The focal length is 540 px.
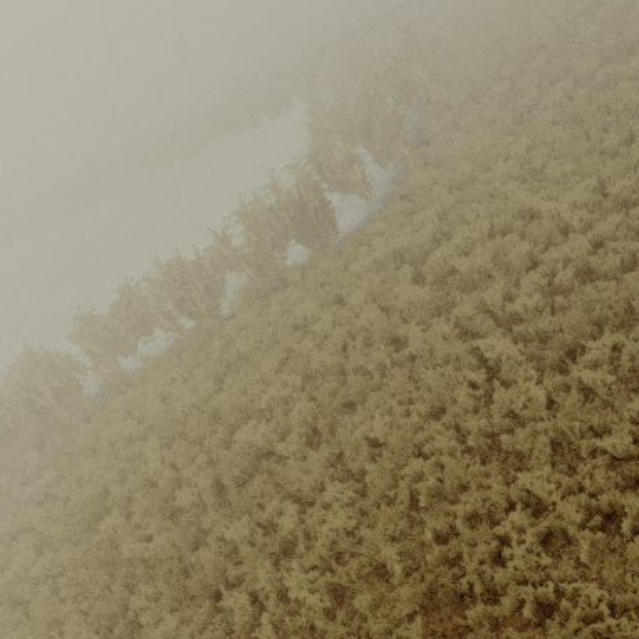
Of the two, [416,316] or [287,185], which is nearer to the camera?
[416,316]

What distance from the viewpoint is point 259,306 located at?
47.6ft

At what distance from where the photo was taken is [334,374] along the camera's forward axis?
11.0 meters

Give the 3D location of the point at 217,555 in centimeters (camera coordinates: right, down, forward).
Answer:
(-172, 394, 870)

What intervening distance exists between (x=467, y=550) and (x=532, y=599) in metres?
0.85

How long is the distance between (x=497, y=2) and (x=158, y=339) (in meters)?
20.7

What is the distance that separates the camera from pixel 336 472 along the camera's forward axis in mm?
9380

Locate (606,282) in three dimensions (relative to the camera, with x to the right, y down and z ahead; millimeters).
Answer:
(4729, -595, 9335)

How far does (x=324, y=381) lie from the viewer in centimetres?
1089

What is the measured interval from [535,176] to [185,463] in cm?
1048

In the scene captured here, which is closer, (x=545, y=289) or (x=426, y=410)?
(x=426, y=410)

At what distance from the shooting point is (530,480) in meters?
7.05

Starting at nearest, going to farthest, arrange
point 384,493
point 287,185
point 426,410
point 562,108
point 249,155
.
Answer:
point 384,493, point 426,410, point 562,108, point 287,185, point 249,155

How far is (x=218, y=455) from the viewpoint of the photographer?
32.9 feet

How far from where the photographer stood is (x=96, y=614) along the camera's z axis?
8.78 meters

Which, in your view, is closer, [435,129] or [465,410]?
[465,410]

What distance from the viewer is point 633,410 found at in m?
7.46

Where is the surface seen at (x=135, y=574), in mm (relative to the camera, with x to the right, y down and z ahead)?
(-3392, 4666, 9440)

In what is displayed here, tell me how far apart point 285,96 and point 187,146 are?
301 inches

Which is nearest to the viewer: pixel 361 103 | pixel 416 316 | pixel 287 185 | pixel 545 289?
pixel 545 289

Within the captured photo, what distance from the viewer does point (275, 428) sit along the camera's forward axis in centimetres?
1065

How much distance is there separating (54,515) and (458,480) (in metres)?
9.15
